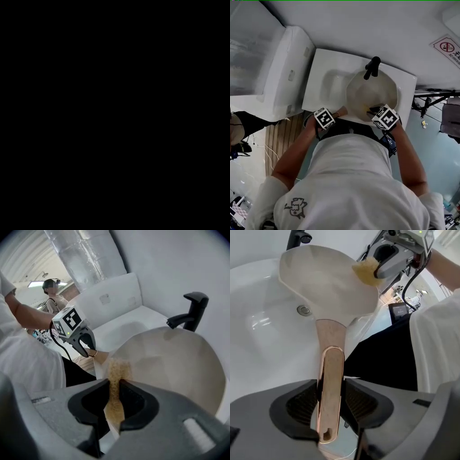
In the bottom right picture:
Question: How far apart are point (361, 384) and the sponge @ (365, 271) in real space, point to point?
A: 35.8 centimeters
B: 19.5 centimeters
Answer: B

Question: what is distance of the sponge @ (365, 271) to the camera
A: 3.9 centimeters
B: 12.7 centimeters
C: 7.0 centimeters
Answer: B

Question: Answer this for the image: point (275, 295) closer to the camera than point (365, 270)?
A: Yes
B: No
Answer: B

Question: From this vantage point, how far off is point (388, 276)?
A: 71.6 centimeters
B: 12.8 centimeters
C: 40.3 centimeters
D: 22.7 centimeters
Answer: B

Question: Distance, point (284, 387) to point (365, 270)?
A: 33.5 centimeters
B: 22.4 centimeters
Answer: B

Question: how far past point (284, 387) is point (284, 357), depth-wise
A: 50.1 centimeters
B: 13.4 centimeters
C: 6.9 centimeters
D: 25.9 centimeters
Answer: B

Question: Let me check the distance from point (284, 357) to point (275, 295).
A: 5.5 centimeters
B: 22.9 centimeters
C: 11.2 centimeters
D: 2.7 centimeters
Answer: B

Question: What is the direct line distance between point (333, 371) and point (388, 276)?
A: 2.6 centimeters
B: 5.2 centimeters
C: 20.6 centimeters
D: 10.4 centimeters
Answer: C

